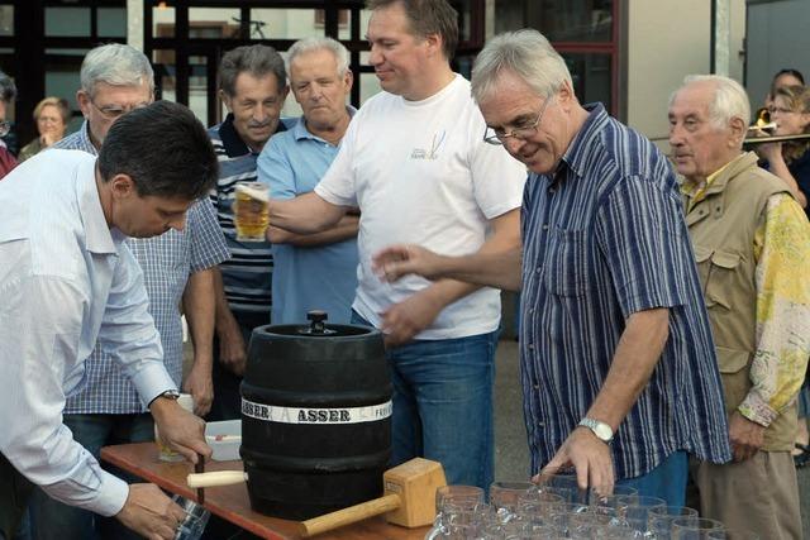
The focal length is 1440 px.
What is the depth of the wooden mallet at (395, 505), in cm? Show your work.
Opposite edges: (301, 523), (436, 511)
Real size ≈ 32.1 cm
Apparent size = √((436 - 301)² + (523 - 511)²) = 136 px
Depth = focal length · real size / apparent size = 1440 · 32.1 / 136 = 339.9 cm
